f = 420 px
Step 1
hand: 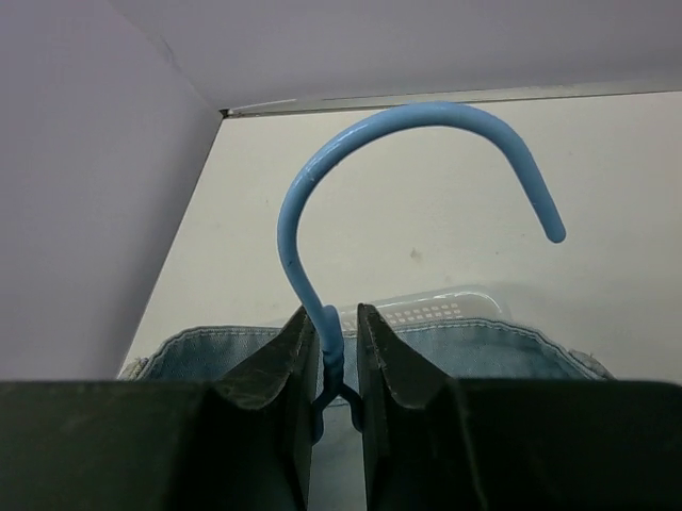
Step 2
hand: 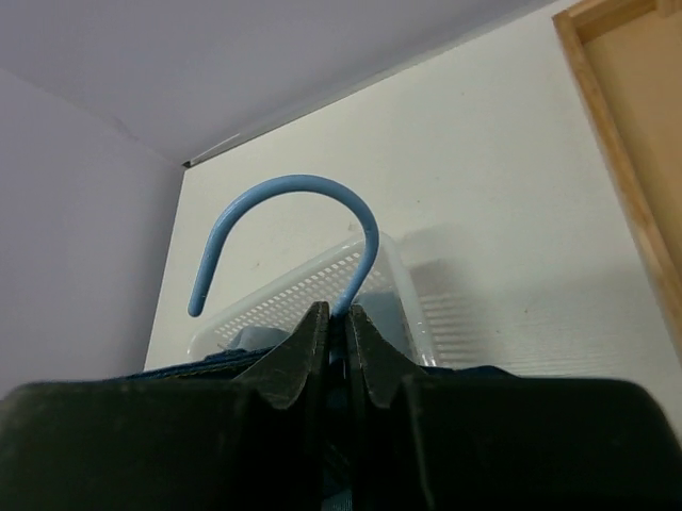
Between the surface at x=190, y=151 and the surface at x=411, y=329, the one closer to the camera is the surface at x=411, y=329.
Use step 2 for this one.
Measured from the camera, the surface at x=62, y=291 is 0.771 meters away.
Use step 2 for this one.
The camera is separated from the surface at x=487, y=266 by 0.480 meters.
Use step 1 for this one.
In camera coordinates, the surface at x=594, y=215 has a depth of 0.510 meters.
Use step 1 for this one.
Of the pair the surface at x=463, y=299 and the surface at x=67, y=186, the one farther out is the surface at x=67, y=186.
